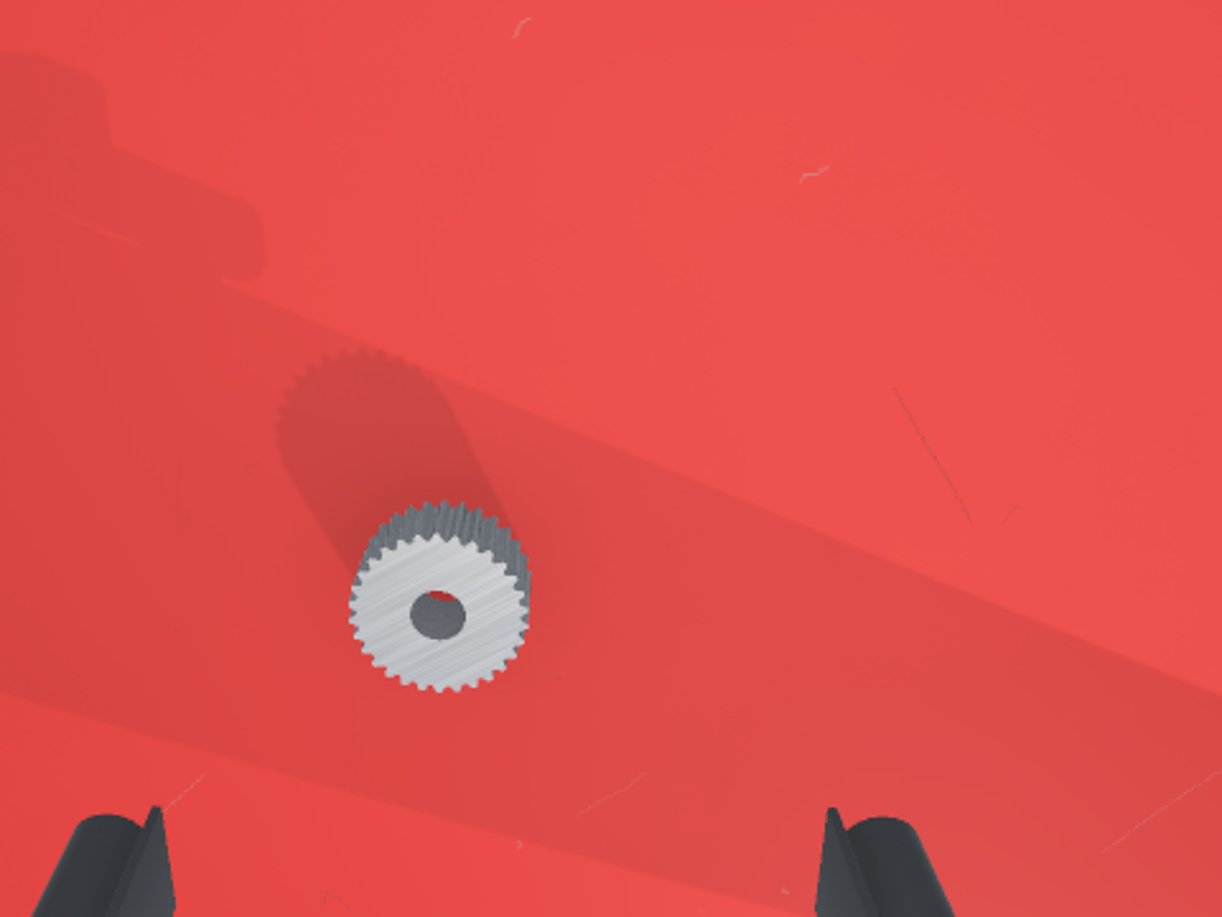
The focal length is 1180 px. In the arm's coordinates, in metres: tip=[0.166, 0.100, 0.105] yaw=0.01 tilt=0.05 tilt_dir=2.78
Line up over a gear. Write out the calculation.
Gear: pixel (428, 622)
Where the gripper would land: (530, 439)
Offset right in the picture ~ -0.019 m
Offset up in the picture ~ -0.034 m
Picture right, in the arm's axes = (cos(yaw), sin(yaw)) = (cos(0.01), sin(0.01)) = (1.000, 0.010)
Picture up, in the arm's axes = (-sin(yaw), cos(yaw)) = (-0.010, 1.000)
Move = offset right * picture right + offset up * picture up = -0.019 * (1.000, 0.010) + (-0.034) * (-0.010, 1.000) = (-0.019, -0.034) m
Goal = tip + move = (0.166, 0.100) + (-0.019, -0.034) = (0.147, 0.066) m
Distance to move = sqrt((-0.019)**2 + (-0.034)**2) = 0.039 m
Lined up before moving (within 0.02 m)? 0.039 >= 0.02, so no
